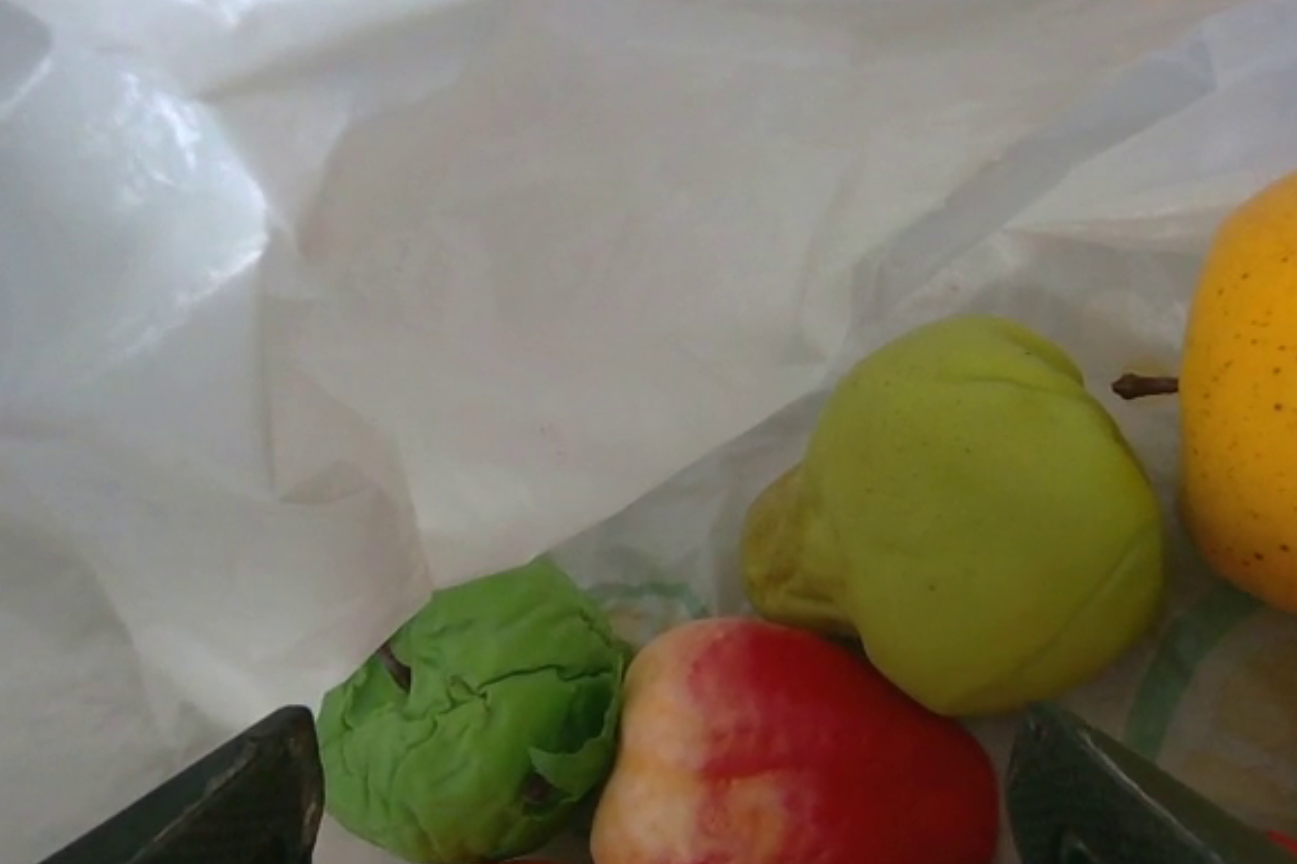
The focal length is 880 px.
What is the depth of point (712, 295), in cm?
25.9
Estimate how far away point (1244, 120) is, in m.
0.22
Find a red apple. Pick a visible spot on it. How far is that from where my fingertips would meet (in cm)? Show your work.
Where the fingertips would meet: pixel (666, 753), depth ≈ 9.5 cm
Red apple: pixel (786, 800), depth ≈ 15.0 cm
Ahead = object depth − fingertip depth = 15.0 − 9.5 = 5.5 cm
Right of the fingertips ≈ 2.2 cm
Down from the fingertips ≈ 2.8 cm
Total distance = √(ahead² + right² + down²) = √(5.5² + 2.2² + 2.8²) = 6.6 cm
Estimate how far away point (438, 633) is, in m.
0.18
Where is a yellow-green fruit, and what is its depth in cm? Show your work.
Pixel: (966, 519)
Edges: (821, 417), (1133, 639)
Size in pixels = √((1133 − 821)² + (639 − 417)²) = 383 px
Physical size ≈ 6.6 cm
Depth = focal length × physical size ÷ size in pixels = 880 × 6.6 ÷ 383 = 15.2 cm
